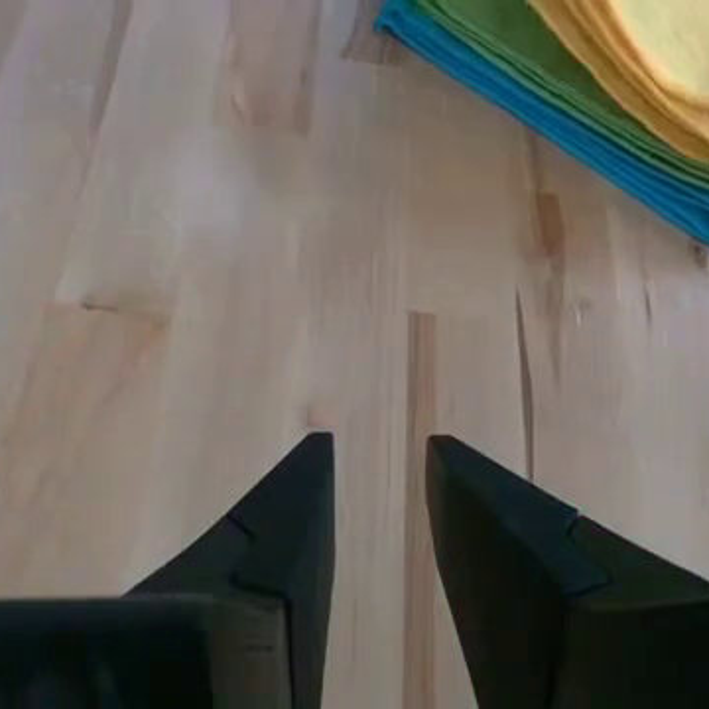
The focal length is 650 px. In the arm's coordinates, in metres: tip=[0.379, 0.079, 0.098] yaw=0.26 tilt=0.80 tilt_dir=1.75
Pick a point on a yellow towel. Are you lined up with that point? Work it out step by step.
Yellow towel: pixel (696, 75)
Spot straight below the gripper: (341, 553)
Gap right in the picture ~ 0.139 m
Gap up in the picture ~ 0.178 m
Picture right, in the arm's axes = (cos(yaw), sin(yaw)) = (cos(0.26), sin(0.26)) = (0.966, 0.257)
Picture up, in the arm's axes = (-sin(yaw), cos(yaw)) = (-0.257, 0.966)
Move = gap right * picture right + gap up * picture up = 0.139 * (0.966, 0.257) + 0.178 * (-0.257, 0.966) = (0.089, 0.208) m
Target = tip + move = (0.379, 0.079) + (0.089, 0.208) = (0.468, 0.287) m
Distance to move = sqrt(0.089**2 + 0.208**2) = 0.226 m
Lined up (within 0.02 m)? 0.226 >= 0.02, so no
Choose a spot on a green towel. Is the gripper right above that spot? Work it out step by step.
Green towel: pixel (507, 36)
Spot straight below the gripper: (341, 553)
Gap right in the picture ~ 0.072 m
Gap up in the picture ~ 0.217 m
Picture right, in the arm's axes = (cos(yaw), sin(yaw)) = (cos(0.26), sin(0.26)) = (0.966, 0.257)
Picture up, in the arm's axes = (-sin(yaw), cos(yaw)) = (-0.257, 0.966)
Move = gap right * picture right + gap up * picture up = 0.072 * (0.966, 0.257) + 0.217 * (-0.257, 0.966) = (0.014, 0.228) m
Target = tip + move = (0.379, 0.079) + (0.014, 0.228) = (0.393, 0.307) m
Distance to move = sqrt(0.014**2 + 0.228**2) = 0.228 m
Lined up (within 0.02 m)? 0.228 >= 0.02, so no
